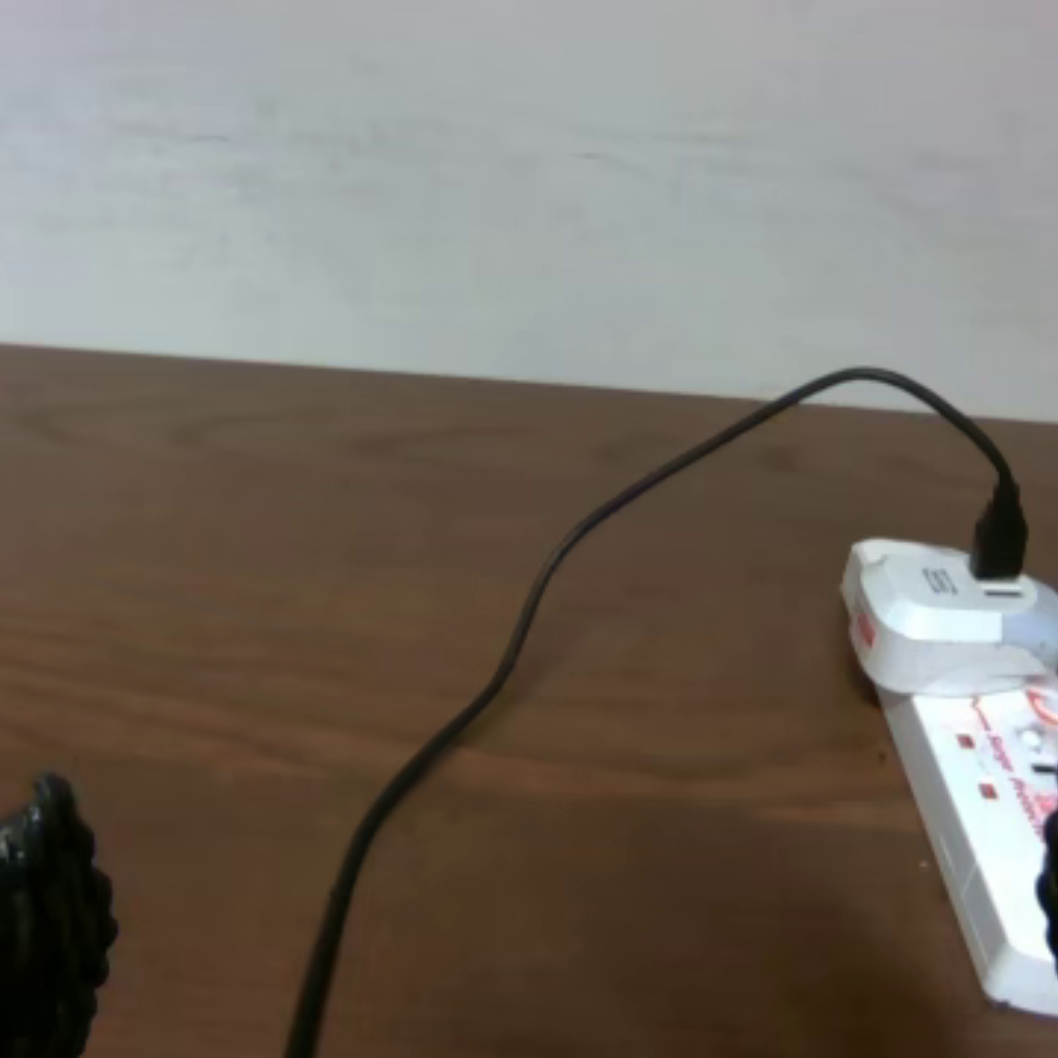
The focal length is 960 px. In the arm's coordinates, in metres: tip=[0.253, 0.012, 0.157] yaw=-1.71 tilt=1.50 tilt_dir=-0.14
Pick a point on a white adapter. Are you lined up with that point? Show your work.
White adapter: pixel (959, 638)
Going straight down, the gripper lands: below the image
Offset right in the image ≈ 0.139 m
Offset up in the image ≈ 0.197 m
Image right, in the arm's axes = (cos(yaw), sin(yaw)) = (cos(-1.71), sin(-1.71)) = (-0.139, -0.990)
Image up, in the arm's axes = (-sin(yaw), cos(yaw)) = (0.990, -0.139)
Move = offset right × image right + offset up × image up = 0.139 × (-0.139, -0.990) + 0.197 × (0.990, -0.139) = (0.176, -0.165) m
Goal = tip + move = (0.253, 0.012) + (0.176, -0.165) = (0.429, -0.153) m
Length of the move = √(0.176² + (-0.165)²) = 0.241 m
Lined up (within 0.02 m)? 0.241 ≥ 0.02, so no
